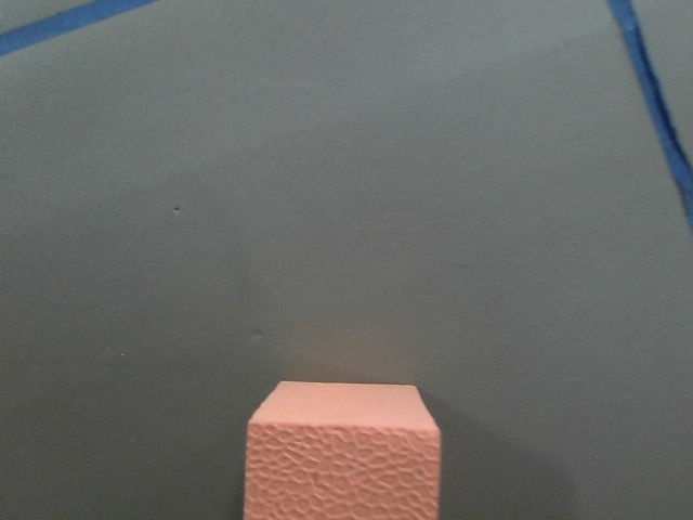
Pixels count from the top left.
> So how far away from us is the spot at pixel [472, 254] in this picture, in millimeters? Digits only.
215
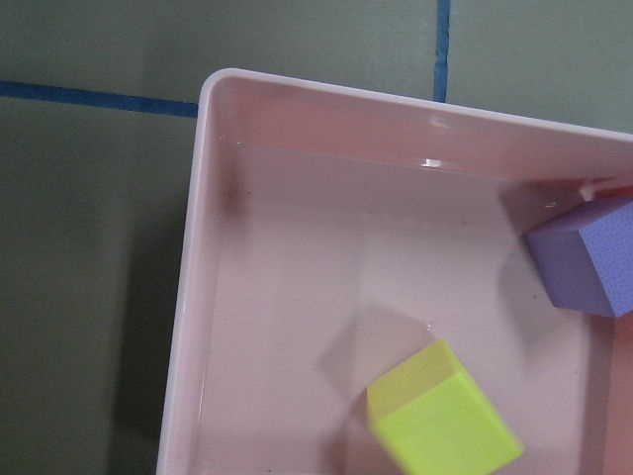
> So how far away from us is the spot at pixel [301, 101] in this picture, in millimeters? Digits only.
239
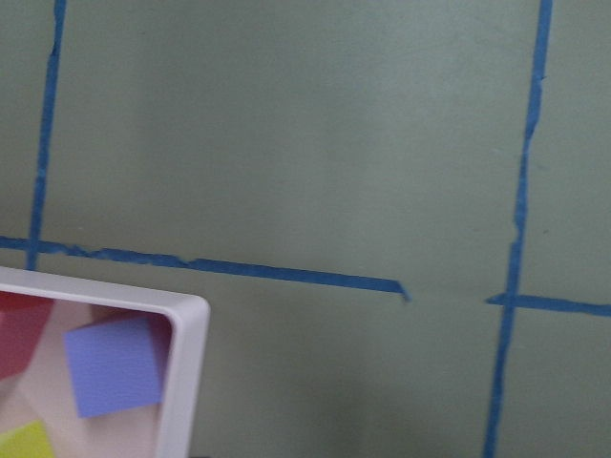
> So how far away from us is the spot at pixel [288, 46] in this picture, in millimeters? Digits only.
365
